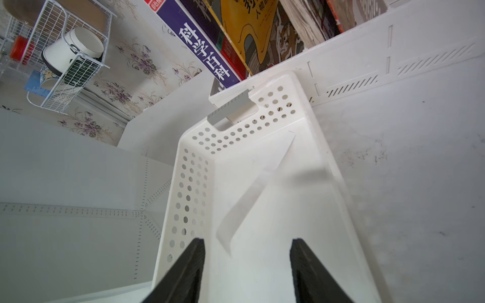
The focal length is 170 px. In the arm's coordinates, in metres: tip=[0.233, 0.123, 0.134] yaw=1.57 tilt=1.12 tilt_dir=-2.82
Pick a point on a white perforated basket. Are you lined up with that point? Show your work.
White perforated basket: at (298, 208)
Spot straight below the gripper: (308, 256)
Offset right in the image ≈ -0.003 m
Offset up in the image ≈ 0.048 m
Image right, in the arm's axes = (cos(yaw), sin(yaw)) = (cos(1.57), sin(1.57)) = (0.001, 1.000)
Image up, in the arm's axes = (-sin(yaw), cos(yaw)) = (-1.000, 0.001)
Move = offset right × image right + offset up × image up = -0.003 × (0.001, 1.000) + 0.048 × (-1.000, 0.001) = (-0.048, -0.003) m
New position = tip + move = (0.233, 0.123) + (-0.048, -0.003) = (0.185, 0.120) m
Length of the move = √((-0.048)² + (-0.003)²) = 0.048 m
Lined up (within 0.02 m)? 0.048 ≥ 0.02, so no
